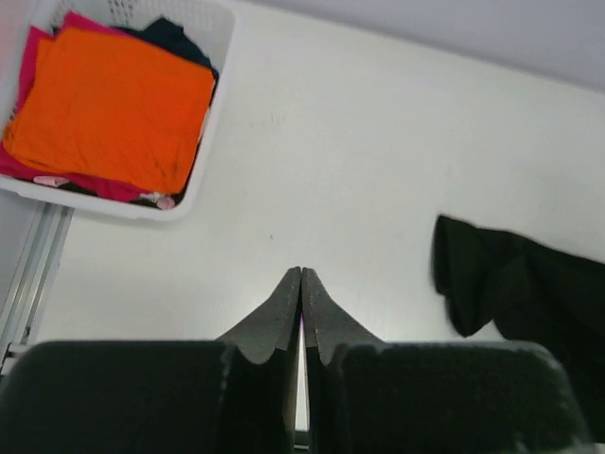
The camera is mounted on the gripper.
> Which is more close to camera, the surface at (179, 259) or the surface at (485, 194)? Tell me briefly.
The surface at (179, 259) sits closer.
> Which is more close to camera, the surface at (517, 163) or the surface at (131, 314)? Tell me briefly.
The surface at (131, 314) sits closer.
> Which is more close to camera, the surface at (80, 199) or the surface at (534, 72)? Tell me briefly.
The surface at (80, 199) sits closer.
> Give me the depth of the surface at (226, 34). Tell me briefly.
Close to 55.9 cm.
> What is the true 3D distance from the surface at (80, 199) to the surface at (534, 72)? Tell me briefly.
I get 84.6 cm.
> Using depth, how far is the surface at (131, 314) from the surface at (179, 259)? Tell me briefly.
Just about 9.7 cm.
